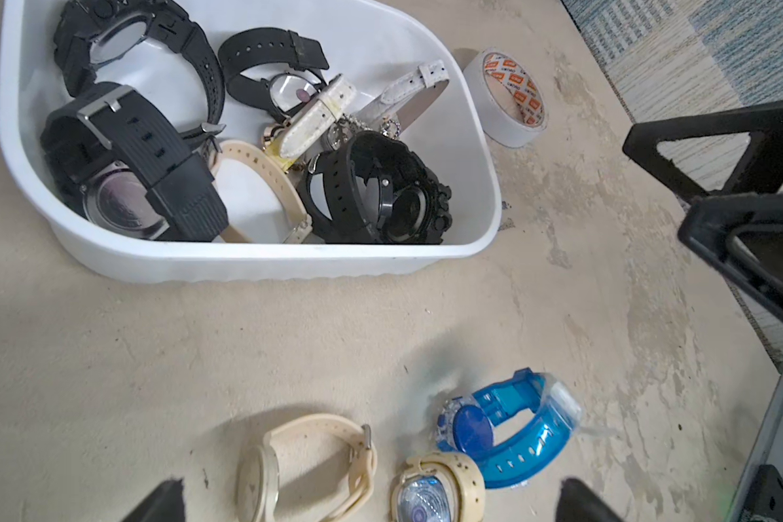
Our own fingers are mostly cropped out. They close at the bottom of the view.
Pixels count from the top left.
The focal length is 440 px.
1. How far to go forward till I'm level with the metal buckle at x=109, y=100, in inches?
Around 4.0 in.
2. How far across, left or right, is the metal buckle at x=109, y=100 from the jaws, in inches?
3.7 in to the left.
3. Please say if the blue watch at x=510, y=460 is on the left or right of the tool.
Right.
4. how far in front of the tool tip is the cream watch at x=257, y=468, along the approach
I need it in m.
Around 0.062 m.
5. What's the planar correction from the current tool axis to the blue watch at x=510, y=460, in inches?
2.5 in to the right, 3.5 in down.
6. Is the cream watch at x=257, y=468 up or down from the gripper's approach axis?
Down.
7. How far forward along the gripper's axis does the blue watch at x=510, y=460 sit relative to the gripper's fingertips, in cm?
Around 8.0 cm.
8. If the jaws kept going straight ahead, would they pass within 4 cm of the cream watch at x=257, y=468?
No.
